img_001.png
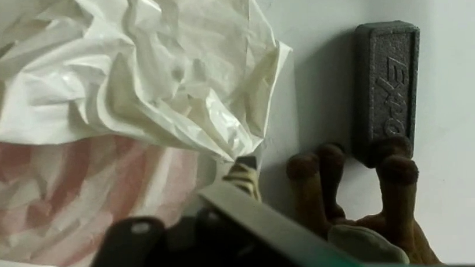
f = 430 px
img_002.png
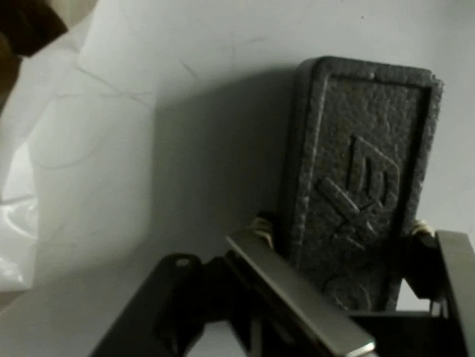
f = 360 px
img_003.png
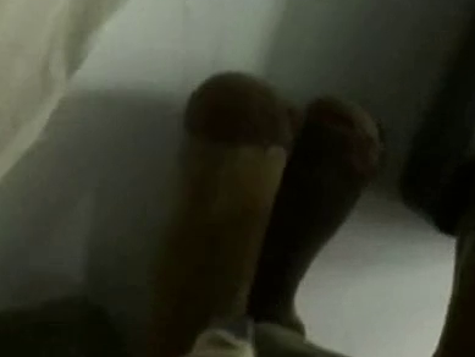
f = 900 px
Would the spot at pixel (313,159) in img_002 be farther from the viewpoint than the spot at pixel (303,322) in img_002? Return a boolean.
True
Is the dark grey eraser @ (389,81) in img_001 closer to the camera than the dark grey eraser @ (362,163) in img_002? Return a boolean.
False
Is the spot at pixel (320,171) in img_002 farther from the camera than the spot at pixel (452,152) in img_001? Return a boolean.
False
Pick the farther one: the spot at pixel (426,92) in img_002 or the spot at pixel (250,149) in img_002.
spot at pixel (250,149) in img_002
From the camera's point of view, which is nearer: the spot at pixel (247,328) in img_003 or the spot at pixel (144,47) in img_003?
spot at pixel (247,328) in img_003
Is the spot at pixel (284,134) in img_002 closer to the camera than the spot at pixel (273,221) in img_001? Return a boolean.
False
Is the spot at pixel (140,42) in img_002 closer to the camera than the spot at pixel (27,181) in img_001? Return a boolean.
True
